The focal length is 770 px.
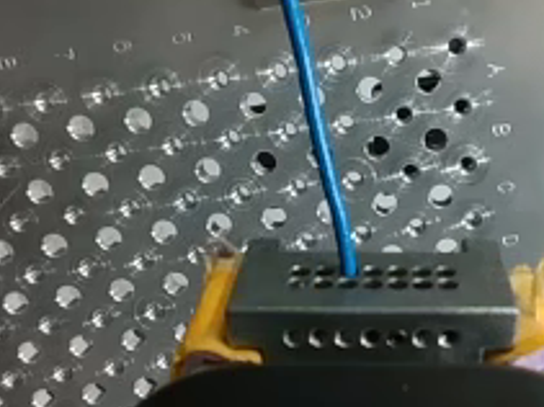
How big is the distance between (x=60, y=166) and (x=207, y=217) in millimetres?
54

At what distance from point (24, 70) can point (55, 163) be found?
3.3cm

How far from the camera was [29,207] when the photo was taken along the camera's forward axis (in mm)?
291

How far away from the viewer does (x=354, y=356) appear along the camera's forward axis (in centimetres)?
11.6

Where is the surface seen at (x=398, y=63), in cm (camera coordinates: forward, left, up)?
(26.0, -4.3, 4.8)

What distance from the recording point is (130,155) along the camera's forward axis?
0.281 m

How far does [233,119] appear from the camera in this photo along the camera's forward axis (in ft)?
0.895

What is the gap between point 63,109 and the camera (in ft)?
0.918

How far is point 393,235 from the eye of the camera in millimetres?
276

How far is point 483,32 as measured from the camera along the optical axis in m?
0.254

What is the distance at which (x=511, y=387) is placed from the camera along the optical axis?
0.267 ft

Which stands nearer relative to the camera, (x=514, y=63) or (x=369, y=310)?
(x=369, y=310)

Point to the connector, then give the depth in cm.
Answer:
[364,302], 11.5 cm

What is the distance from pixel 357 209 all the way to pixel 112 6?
10.6 centimetres

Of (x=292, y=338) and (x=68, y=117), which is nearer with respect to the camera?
(x=292, y=338)

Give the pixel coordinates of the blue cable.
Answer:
(310,117)

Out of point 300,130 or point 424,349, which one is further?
point 300,130

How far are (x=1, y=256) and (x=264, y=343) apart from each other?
0.205 m

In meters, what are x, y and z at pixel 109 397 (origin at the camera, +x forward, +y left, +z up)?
(0.307, 0.063, -0.076)
